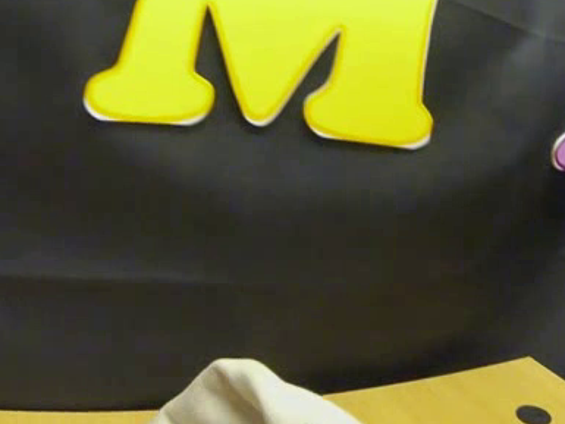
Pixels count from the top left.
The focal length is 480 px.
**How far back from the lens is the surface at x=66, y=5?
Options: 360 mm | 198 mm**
360 mm

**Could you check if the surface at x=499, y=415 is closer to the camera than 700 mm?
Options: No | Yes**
Yes

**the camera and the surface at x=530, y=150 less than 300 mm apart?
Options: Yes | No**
No

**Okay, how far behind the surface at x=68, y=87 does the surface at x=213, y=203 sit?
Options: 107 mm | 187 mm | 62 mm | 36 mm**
62 mm

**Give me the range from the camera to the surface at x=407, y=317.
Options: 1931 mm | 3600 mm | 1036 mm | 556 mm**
556 mm

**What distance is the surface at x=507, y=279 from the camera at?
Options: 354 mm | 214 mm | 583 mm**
583 mm

